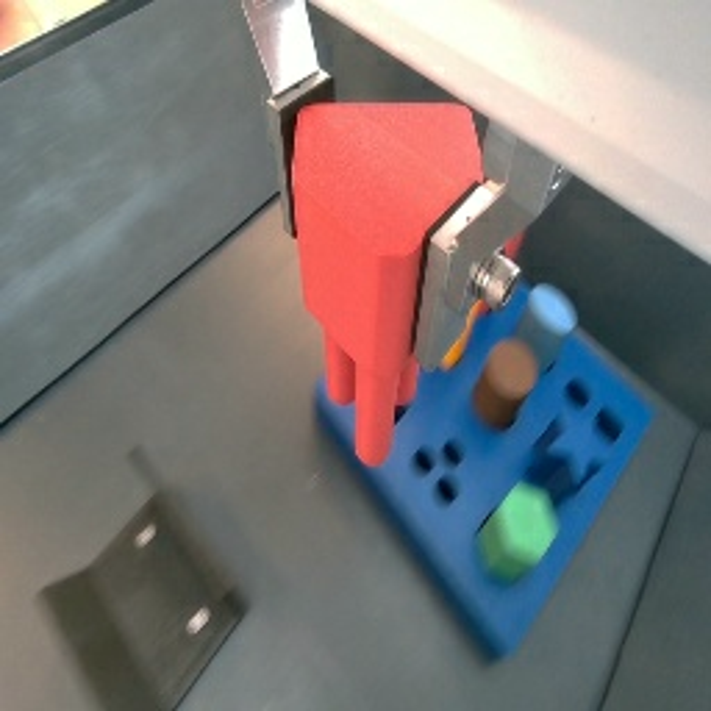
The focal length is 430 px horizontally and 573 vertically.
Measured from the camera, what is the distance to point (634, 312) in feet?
1.49

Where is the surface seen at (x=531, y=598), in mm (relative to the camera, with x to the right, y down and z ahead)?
(142, 141, 332)

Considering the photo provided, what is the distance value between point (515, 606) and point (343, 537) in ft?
0.49

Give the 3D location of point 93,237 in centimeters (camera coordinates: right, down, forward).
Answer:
(-27.1, -9.4, 45.8)

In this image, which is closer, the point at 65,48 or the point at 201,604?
the point at 201,604

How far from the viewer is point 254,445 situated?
428 mm

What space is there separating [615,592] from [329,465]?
0.27m

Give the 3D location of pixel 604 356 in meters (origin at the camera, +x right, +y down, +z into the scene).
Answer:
(0.289, 0.001, 0.484)

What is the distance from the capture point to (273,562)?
1.260 ft

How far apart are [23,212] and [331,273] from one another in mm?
444

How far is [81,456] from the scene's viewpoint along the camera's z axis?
16.42 inches

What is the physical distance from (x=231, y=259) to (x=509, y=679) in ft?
1.42

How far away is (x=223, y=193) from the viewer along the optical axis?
53.1 centimetres

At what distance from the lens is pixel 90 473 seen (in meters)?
0.41

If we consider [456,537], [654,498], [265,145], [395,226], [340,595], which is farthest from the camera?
[265,145]

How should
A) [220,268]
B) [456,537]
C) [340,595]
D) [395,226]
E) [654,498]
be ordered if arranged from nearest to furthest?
1. [395,226]
2. [456,537]
3. [340,595]
4. [654,498]
5. [220,268]

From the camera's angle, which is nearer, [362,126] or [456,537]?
[362,126]

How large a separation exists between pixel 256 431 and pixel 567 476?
11.04 inches

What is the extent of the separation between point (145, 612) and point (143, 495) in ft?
0.27

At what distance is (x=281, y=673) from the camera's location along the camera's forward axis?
1.145 ft

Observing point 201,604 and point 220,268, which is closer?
point 201,604

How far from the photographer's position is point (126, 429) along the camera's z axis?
43.0cm

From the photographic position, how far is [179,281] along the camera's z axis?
508 millimetres
